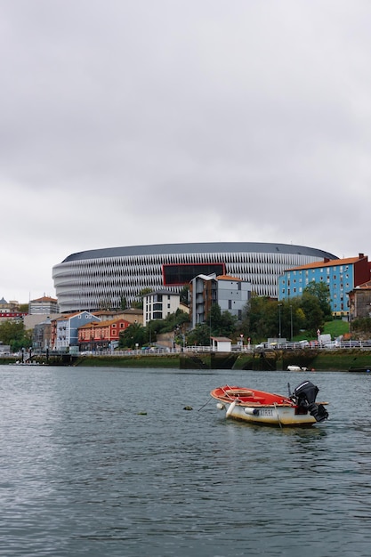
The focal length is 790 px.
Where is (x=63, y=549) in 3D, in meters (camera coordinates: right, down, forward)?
(-3.01, 6.70, 19.61)

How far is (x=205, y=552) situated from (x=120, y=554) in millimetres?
2081

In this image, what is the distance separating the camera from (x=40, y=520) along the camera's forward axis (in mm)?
22422

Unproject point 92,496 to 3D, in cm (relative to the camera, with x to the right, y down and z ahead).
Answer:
(-303, 705, 2570)

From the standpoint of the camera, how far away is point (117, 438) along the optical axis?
40375 mm

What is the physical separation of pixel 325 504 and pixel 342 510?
0.90m

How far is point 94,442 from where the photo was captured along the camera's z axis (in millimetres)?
38625

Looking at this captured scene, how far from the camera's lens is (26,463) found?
32406 mm

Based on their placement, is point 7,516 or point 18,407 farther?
point 18,407

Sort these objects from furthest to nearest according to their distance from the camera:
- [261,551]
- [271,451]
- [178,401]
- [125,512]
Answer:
[178,401], [271,451], [125,512], [261,551]

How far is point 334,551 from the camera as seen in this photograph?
19.6 m

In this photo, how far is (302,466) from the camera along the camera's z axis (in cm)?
3139

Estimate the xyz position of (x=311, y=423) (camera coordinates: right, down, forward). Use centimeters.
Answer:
(712, 814, 4469)

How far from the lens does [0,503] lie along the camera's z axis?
80.6ft

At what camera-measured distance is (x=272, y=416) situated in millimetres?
45156

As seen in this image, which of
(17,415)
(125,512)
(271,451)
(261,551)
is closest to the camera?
(261,551)

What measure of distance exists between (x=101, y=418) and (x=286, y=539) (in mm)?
31874

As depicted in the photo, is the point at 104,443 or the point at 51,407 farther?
the point at 51,407

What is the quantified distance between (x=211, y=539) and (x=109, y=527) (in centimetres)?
301

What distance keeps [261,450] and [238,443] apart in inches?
97.3

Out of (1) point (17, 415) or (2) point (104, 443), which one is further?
(1) point (17, 415)

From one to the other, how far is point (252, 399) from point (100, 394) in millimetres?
31428

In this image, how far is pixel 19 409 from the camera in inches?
2350
